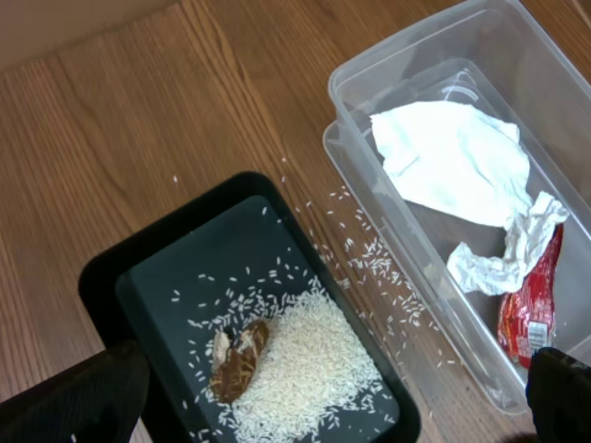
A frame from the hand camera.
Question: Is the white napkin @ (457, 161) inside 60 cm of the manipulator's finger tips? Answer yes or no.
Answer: Yes.

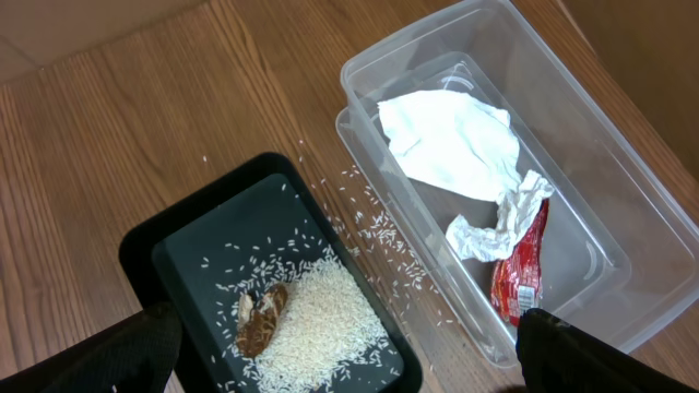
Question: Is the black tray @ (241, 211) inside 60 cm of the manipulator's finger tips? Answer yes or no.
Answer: Yes.

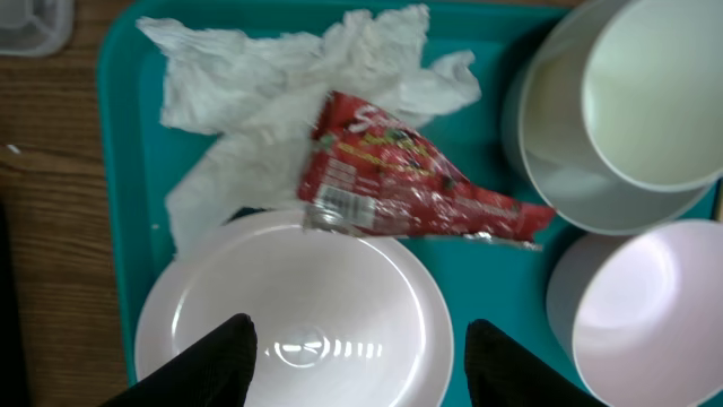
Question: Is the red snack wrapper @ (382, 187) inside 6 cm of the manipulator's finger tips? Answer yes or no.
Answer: No.

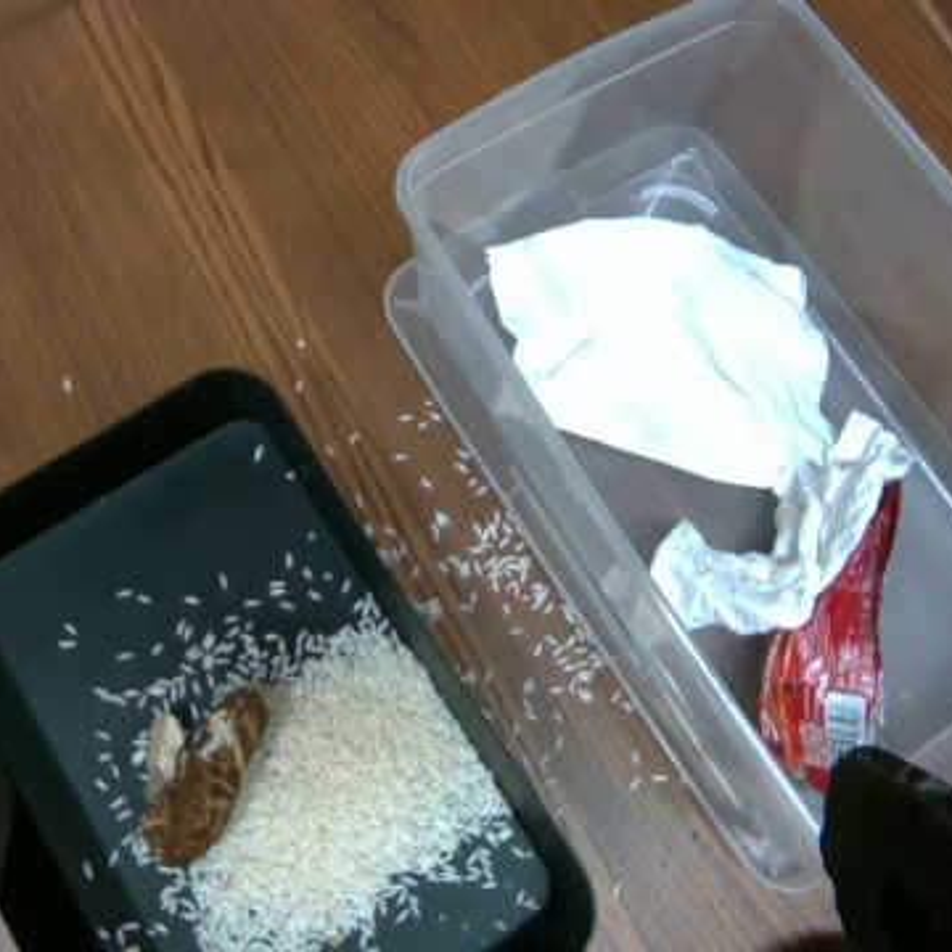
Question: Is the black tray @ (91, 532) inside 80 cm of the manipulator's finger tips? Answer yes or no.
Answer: Yes.

